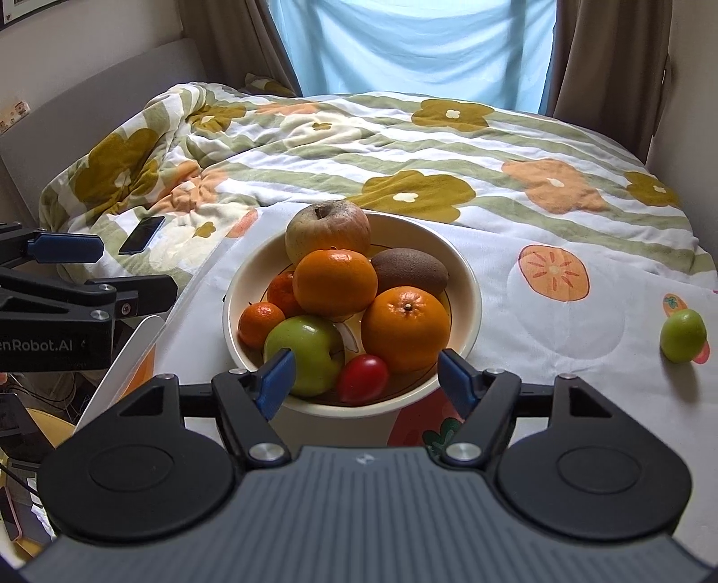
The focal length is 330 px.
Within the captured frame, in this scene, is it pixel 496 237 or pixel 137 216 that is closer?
pixel 496 237

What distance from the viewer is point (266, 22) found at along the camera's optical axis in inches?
46.31

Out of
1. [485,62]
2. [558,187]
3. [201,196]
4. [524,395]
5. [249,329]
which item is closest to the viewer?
[524,395]

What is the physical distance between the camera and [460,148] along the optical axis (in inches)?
33.69

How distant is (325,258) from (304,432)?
12.0cm

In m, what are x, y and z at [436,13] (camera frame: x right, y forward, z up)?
(0.316, 1.081, 1.128)

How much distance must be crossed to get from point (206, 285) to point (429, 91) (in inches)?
56.16

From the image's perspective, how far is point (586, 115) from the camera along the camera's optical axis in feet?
3.473

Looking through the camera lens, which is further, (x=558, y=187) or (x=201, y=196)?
(x=201, y=196)

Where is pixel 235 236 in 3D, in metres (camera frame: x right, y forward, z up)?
(-0.143, 0.354, 0.044)

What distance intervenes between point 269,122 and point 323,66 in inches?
25.47

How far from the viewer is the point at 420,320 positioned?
0.678 feet

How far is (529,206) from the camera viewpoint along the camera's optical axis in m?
0.664

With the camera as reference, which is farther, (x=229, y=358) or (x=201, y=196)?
(x=201, y=196)

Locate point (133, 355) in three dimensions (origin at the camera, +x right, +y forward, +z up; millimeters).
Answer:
(-186, 220, -65)

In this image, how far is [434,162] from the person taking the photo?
79.3cm

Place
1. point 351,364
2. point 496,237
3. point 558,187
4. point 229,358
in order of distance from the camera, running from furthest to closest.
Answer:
point 558,187
point 496,237
point 229,358
point 351,364

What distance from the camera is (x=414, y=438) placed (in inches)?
8.02

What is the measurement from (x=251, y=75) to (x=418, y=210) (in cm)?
136.1

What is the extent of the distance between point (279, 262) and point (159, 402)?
0.759 feet

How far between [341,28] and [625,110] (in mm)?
1315

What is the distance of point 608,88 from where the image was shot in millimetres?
934

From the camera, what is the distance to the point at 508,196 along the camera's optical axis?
683 mm
